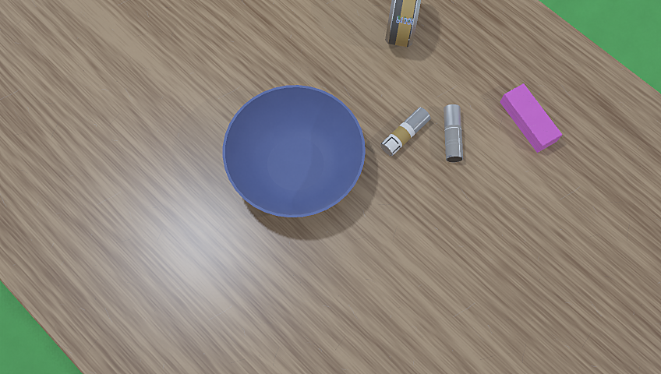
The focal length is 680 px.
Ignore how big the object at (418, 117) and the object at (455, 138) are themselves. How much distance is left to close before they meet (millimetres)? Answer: 17
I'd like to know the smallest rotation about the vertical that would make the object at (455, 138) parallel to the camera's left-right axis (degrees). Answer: 89
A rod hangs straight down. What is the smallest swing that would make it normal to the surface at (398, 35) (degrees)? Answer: 78
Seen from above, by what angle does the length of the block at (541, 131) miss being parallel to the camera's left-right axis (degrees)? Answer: 60
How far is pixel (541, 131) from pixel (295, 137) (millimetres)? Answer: 303
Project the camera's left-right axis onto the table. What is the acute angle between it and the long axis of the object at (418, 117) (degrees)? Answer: 45
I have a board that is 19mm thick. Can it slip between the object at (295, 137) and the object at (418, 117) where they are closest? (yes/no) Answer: Yes.
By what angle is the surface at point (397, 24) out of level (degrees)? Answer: 56
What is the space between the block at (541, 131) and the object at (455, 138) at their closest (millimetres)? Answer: 55
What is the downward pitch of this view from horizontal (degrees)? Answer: 71
